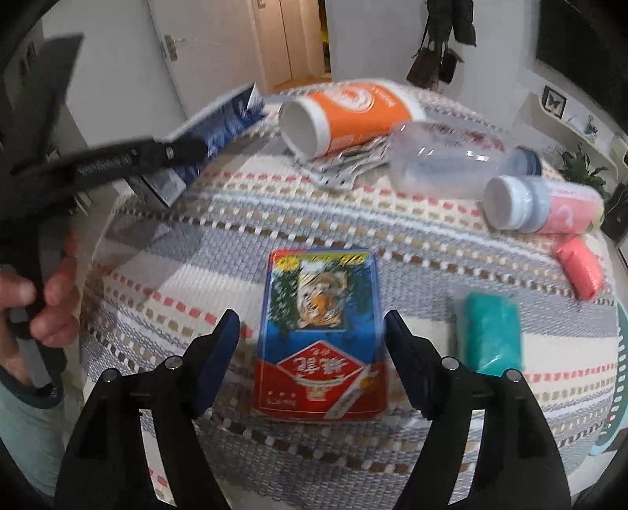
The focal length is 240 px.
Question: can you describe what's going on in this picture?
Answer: a black gripper is reaching over a table covered with a patterned woven cloth, with a red and blue packet showing a tiger picture between its jaws. around it are a tipped-over paper cup, plastic bottles, some crumpled foil-like material and small red and teal items. a hand holding a black device is on the left, and a door and some shelves are in the background.

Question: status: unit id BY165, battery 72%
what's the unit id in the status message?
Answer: BY165

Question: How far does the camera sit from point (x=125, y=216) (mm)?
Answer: 200 millimeters

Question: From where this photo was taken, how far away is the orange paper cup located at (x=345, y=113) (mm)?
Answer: 155 millimeters

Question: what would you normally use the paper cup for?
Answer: holding drinks

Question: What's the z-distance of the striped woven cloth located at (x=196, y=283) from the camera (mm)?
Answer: 148 millimeters

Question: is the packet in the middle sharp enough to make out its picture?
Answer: yes, it's clear enough to make out the picture on it.

